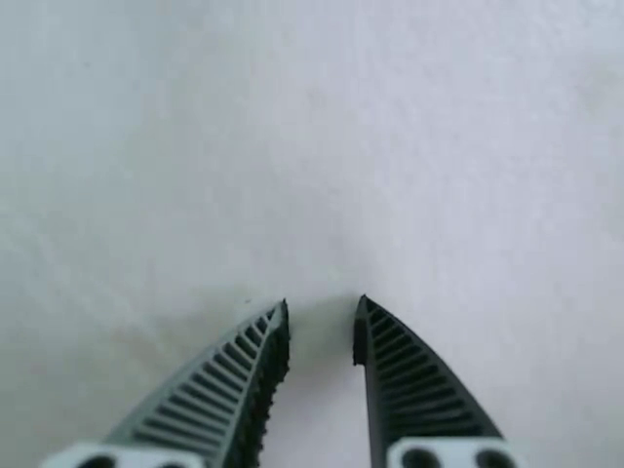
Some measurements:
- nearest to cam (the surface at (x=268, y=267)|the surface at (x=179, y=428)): the surface at (x=179, y=428)
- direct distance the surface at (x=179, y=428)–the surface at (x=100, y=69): 110mm
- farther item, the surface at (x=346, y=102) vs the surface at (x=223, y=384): the surface at (x=346, y=102)
